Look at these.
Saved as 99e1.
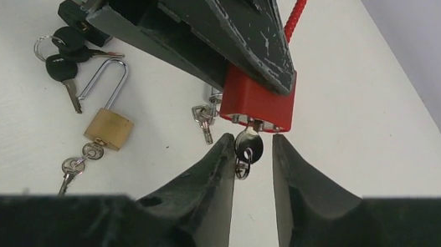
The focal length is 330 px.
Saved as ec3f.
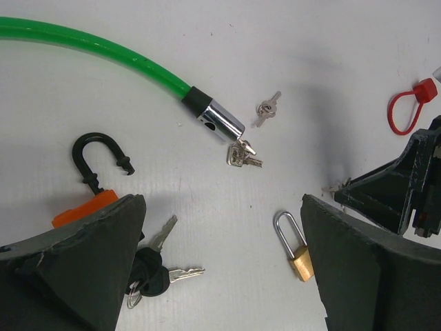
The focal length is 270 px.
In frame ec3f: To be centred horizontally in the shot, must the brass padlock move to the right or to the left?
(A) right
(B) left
(B)

